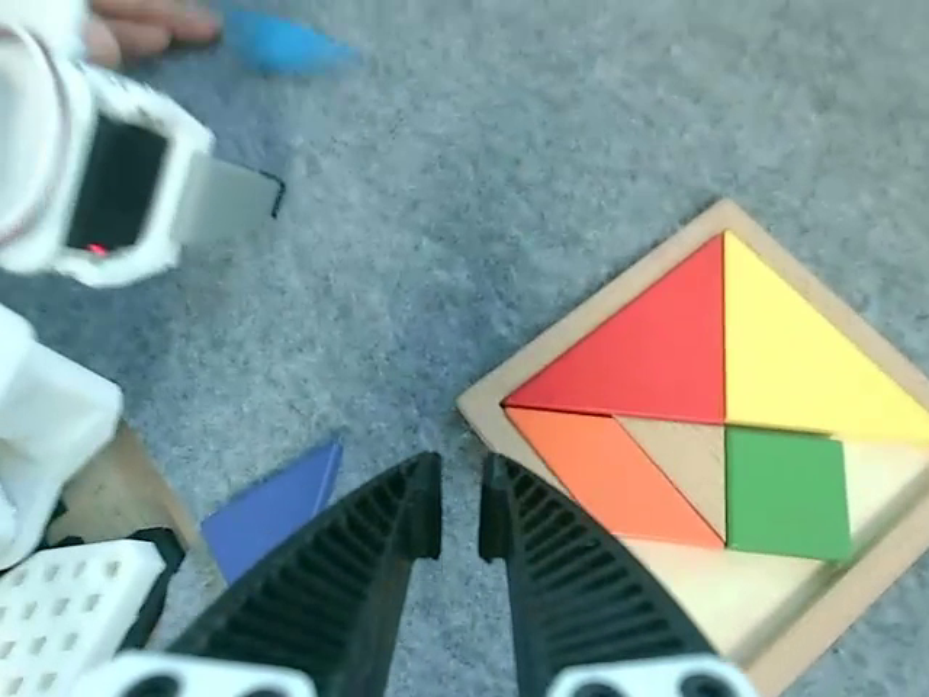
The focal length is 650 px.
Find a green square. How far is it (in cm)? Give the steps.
Pixel: (784, 495)
Opposite edges: (788, 431), (788, 555)
Size in the image = 555 - 431 = 124 px
True size ≈ 3.6 cm
Depth = focal length · true size / size in the image = 650 · 3.6 / 124 = 18.9 cm
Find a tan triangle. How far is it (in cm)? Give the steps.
Pixel: (682, 458)
Opposite edges: (668, 477), (723, 427)
Size in the image = √((723 - 668)² + (477 - 427)²) = 74 px
True size ≈ 2.3 cm
Depth = focal length · true size / size in the image = 650 · 2.3 / 74 = 20.2 cm
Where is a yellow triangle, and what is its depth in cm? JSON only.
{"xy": [799, 350], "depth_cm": 20.9}
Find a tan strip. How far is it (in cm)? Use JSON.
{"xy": [124, 501], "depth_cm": 21.3}
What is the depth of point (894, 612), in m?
0.190
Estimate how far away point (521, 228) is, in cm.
23.9
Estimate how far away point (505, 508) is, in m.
0.112
